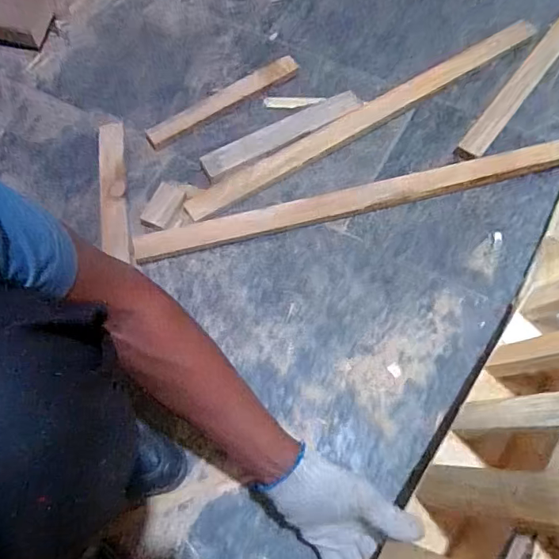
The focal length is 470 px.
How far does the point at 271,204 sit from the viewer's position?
698 mm

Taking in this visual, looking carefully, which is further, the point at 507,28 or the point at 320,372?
the point at 507,28

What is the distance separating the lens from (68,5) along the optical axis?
0.89 m

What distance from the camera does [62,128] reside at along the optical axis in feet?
2.58

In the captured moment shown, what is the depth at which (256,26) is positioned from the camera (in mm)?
884

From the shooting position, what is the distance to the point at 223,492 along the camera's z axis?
1.780 feet

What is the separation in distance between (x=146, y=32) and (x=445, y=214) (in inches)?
25.61

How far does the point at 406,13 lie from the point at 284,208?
0.49m

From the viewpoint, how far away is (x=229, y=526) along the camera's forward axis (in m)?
0.53

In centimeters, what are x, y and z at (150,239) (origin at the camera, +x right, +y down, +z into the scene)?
(-18.8, -5.7, 67.6)

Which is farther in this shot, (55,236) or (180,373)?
(180,373)

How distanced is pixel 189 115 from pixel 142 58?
19.8 cm

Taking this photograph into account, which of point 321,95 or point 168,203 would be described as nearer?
point 168,203

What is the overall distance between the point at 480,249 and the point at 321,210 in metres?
0.23

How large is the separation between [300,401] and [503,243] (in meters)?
0.36

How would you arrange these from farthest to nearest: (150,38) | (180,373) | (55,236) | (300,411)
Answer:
(150,38)
(300,411)
(180,373)
(55,236)

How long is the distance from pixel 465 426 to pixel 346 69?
619 millimetres

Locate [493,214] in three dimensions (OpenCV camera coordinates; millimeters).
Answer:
(307, -92, 703)

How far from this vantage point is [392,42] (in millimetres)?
873

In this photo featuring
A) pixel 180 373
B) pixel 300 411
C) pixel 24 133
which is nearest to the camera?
pixel 180 373

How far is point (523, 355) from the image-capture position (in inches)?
19.64

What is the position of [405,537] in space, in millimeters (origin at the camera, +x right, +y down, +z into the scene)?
(118, 243, 439)

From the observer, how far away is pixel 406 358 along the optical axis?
61.5 cm
